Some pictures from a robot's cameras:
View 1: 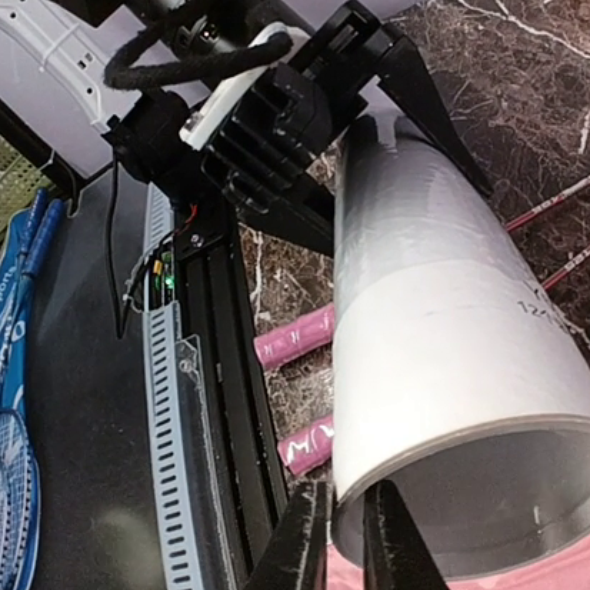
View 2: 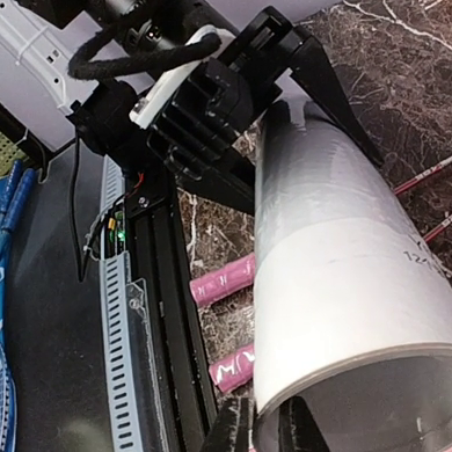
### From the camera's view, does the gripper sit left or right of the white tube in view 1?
Left.

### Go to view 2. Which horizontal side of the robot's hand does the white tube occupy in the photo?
Right.

